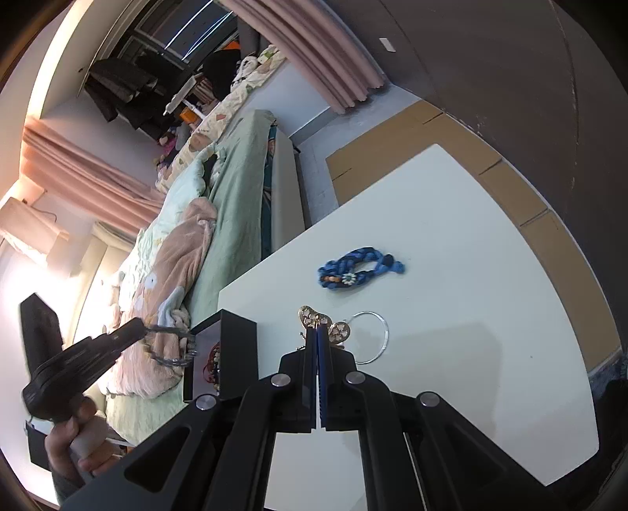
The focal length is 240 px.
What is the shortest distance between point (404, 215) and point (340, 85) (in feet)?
4.702

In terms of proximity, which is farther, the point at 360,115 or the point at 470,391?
the point at 360,115

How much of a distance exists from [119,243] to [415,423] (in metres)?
2.856

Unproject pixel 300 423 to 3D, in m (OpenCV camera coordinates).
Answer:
(-0.004, 0.050, 0.067)

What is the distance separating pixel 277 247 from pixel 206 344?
420 mm

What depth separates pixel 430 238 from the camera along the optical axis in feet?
0.702

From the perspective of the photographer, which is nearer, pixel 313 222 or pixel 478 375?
pixel 478 375

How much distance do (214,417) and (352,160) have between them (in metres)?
1.267

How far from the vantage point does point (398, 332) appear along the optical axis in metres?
0.200

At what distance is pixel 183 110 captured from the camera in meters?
1.356

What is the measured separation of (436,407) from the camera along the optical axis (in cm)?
6.1

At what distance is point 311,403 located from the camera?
7.3 cm

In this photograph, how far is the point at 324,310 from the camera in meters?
0.268

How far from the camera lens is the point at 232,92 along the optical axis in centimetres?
129.0

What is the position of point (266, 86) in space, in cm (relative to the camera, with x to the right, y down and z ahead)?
(-31.9, -123.2, 126.2)

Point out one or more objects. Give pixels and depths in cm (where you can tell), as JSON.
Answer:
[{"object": "white table", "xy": [471, 283], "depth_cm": 17.0}, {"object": "blue braided bracelet", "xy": [359, 269]}, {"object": "gold filigree brooch", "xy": [320, 320]}, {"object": "thin silver bangle", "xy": [379, 334]}]

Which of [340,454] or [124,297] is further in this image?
[124,297]

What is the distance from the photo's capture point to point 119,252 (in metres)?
1.965
